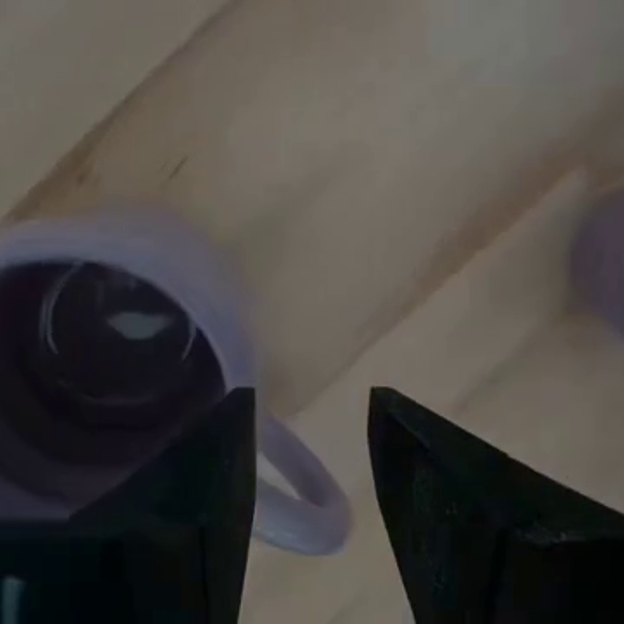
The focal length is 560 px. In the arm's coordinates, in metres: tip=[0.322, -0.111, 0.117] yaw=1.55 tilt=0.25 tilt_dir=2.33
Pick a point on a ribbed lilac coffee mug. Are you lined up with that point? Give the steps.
Ribbed lilac coffee mug: pixel (73, 340)
Going straight down, the gripper lands at: (238, 313)
Gap right in the image ≈ -0.066 m
Gap up in the image ≈ -0.009 m
Image right, in the arm's axes = (cos(yaw), sin(yaw)) = (cos(1.55), sin(1.55)) = (0.021, 1.000)
Image up, in the arm's axes = (-sin(yaw), cos(yaw)) = (-1.000, 0.021)
Move = gap right · image right + gap up · image up = -0.066 · (0.021, 1.000) + (-0.009) · (-1.000, 0.021) = (0.008, -0.066) m
New position = tip + move = (0.322, -0.111) + (0.008, -0.066) = (0.330, -0.177) m
Length of the move = √(0.008² + (-0.066)²) = 0.066 m
Lined up (within 0.02 m)? 0.066 ≥ 0.02, so no
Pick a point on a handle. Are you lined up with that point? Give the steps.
Handle: pixel (304, 522)
Going straight down, the gripper lands at: (238, 313)
Gap right in the image ≈ 0.007 m
Gap up in the image ≈ -0.047 m
Image right, in the arm's axes = (cos(yaw), sin(yaw)) = (cos(1.55), sin(1.55)) = (0.021, 1.000)
Image up, in the arm's axes = (-sin(yaw), cos(yaw)) = (-1.000, 0.021)
Move = gap right · image right + gap up · image up = 0.007 · (0.021, 1.000) + (-0.047) · (-1.000, 0.021) = (0.047, 0.006) m
New position = tip + move = (0.322, -0.111) + (0.047, 0.006) = (0.369, -0.105) m
Length of the move = √(0.047² + 0.006²) = 0.047 m
Lined up (within 0.02 m)? 0.047 ≥ 0.02, so no
